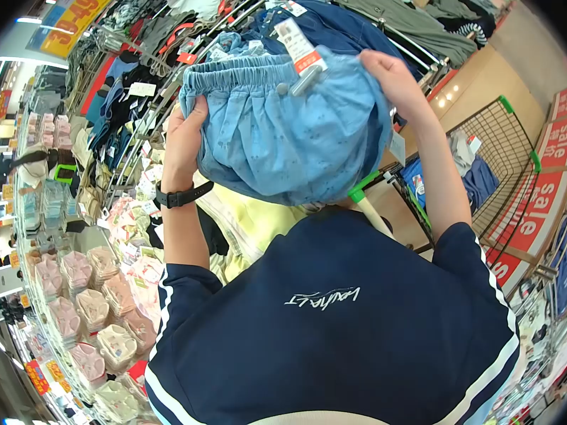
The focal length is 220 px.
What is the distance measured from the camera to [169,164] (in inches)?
9.87

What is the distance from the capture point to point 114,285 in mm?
1550

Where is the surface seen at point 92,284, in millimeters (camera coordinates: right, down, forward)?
(-2135, 757, 1624)

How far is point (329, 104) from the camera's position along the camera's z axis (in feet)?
0.888

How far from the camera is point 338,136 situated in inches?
12.19

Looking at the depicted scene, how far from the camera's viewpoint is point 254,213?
24.30 inches

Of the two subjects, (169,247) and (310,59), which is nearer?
(310,59)

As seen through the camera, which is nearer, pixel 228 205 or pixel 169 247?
pixel 169 247

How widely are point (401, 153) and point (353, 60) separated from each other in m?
0.221

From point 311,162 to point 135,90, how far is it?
0.880 meters

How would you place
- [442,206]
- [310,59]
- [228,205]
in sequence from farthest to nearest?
[228,205]
[442,206]
[310,59]

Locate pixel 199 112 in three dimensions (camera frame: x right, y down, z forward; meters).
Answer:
(-0.103, -0.126, 0.237)

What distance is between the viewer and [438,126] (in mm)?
236

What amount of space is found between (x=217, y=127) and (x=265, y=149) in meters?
0.074

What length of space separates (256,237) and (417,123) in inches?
18.77

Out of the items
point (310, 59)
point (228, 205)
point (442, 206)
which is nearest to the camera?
point (310, 59)

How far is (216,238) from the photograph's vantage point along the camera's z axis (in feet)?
2.295

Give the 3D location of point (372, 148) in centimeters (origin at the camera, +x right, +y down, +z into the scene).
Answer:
(20.8, -15.1, 46.4)

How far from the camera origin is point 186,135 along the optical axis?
0.236 metres

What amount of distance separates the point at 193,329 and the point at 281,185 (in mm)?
256

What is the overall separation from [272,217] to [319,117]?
1.115ft

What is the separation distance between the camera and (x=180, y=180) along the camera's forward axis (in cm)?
27.7
